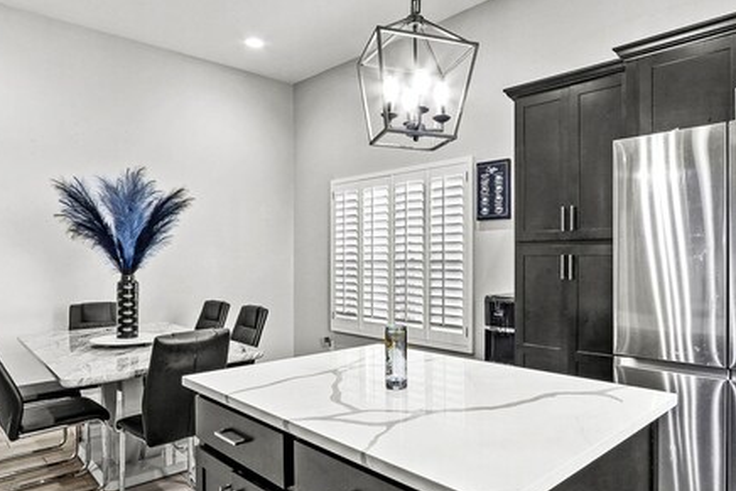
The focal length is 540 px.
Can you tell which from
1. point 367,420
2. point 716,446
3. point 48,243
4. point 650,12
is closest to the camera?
point 367,420

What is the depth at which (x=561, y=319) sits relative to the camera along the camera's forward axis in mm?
2975

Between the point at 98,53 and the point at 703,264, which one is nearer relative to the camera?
the point at 703,264

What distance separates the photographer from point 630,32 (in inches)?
132

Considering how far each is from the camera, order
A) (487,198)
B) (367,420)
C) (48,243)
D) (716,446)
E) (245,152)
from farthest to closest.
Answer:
(245,152) → (48,243) → (487,198) → (716,446) → (367,420)

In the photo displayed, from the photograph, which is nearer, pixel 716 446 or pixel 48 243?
pixel 716 446

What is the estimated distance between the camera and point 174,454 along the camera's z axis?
12.1 feet

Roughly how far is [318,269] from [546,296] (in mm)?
3601

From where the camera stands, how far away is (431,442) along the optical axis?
50.1 inches

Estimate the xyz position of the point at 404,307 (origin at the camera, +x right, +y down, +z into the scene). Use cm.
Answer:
(36, 58, 502)

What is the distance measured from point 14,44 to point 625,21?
489cm

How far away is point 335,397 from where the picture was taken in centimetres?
171

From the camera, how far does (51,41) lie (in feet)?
16.8

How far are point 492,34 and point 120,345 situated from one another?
11.7 ft

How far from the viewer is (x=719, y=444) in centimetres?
214

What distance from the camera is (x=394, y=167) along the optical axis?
17.1ft

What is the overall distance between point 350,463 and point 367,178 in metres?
4.35

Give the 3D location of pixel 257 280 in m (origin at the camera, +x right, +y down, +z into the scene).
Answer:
(-1.23, 0.41, 6.36)

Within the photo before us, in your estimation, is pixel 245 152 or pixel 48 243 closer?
pixel 48 243

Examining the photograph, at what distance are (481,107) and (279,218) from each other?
3.11 meters

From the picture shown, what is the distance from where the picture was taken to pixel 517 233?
3267mm

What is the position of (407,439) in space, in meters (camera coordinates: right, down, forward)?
(0.10, 0.47, 1.30)

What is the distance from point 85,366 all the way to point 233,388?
1677 mm
